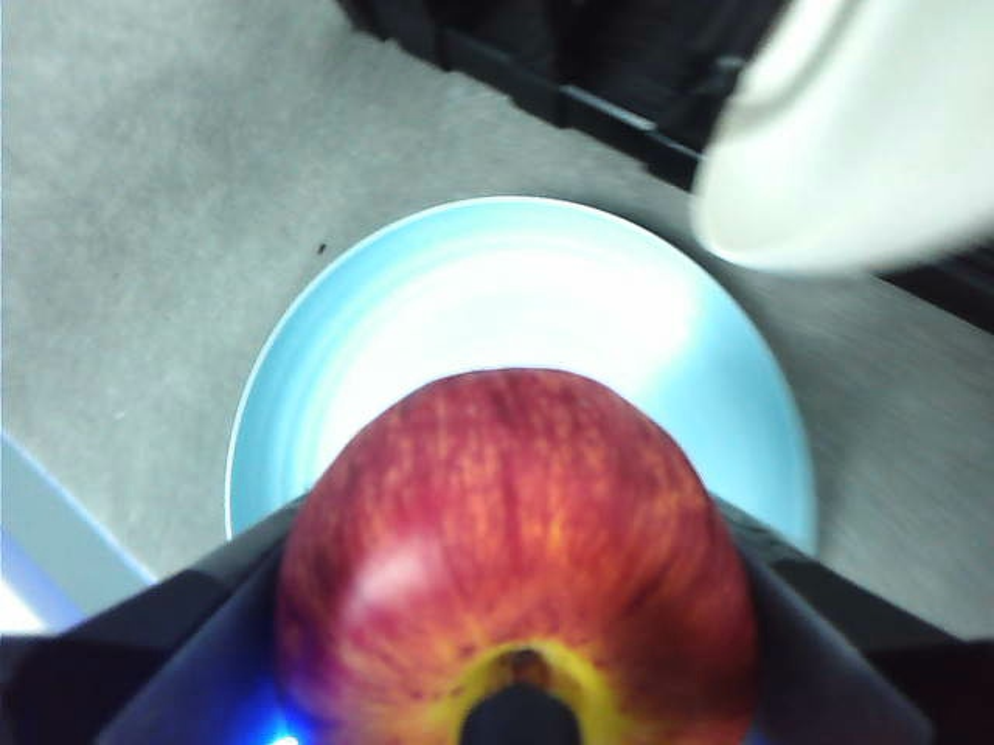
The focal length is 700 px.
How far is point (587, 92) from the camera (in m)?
0.25
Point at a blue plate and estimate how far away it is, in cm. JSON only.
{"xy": [499, 280], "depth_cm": 26.8}
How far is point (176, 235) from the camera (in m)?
0.32
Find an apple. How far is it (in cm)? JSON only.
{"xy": [513, 531], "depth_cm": 8.1}
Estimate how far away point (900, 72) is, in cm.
13.3
